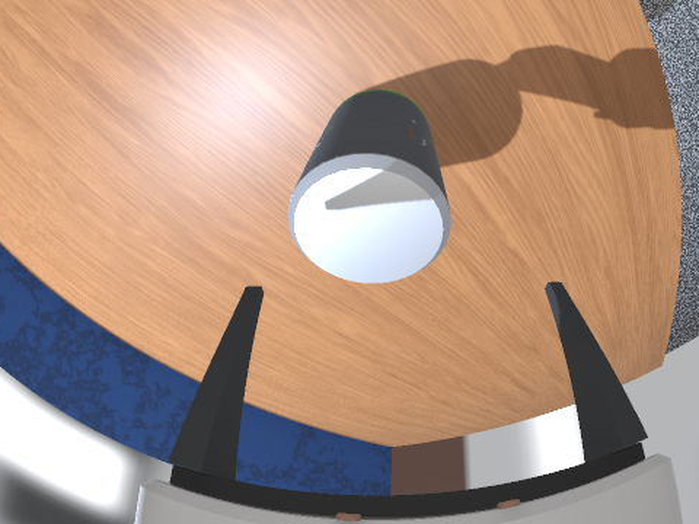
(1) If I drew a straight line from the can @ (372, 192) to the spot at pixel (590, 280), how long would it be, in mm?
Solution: roughly 326 millimetres
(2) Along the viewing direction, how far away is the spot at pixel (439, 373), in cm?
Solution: roughly 48.2 centimetres
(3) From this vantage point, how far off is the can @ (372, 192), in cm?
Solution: roughly 11.9 centimetres
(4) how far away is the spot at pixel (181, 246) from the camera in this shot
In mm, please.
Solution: roughly 321 millimetres
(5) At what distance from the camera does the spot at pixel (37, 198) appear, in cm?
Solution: roughly 28.8 centimetres
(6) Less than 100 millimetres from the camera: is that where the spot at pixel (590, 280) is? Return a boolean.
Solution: false
